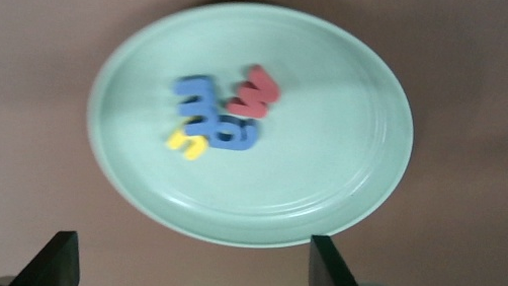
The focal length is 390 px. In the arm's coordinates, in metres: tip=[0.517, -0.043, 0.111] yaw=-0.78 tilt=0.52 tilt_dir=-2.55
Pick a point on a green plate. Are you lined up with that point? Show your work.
Green plate: at (330, 154)
Where the gripper would land: (221, 105)
Error right in the image ≈ 0.075 m
Error up in the image ≈ -0.039 m
Image right, in the arm's axes = (cos(yaw), sin(yaw)) = (cos(-0.78), sin(-0.78)) = (0.711, -0.703)
Image up, in the arm's axes = (-sin(yaw), cos(yaw)) = (0.703, 0.711)
Move = error right × image right + error up × image up = 0.075 × (0.711, -0.703) + (-0.039) × (0.703, 0.711) = (0.026, -0.080) m
Goal = tip + move = (0.517, -0.043) + (0.026, -0.080) = (0.543, -0.123) m
Length of the move = √(0.026² + (-0.080)²) = 0.084 m
Lined up (within 0.02 m)? 0.084 ≥ 0.02, so no
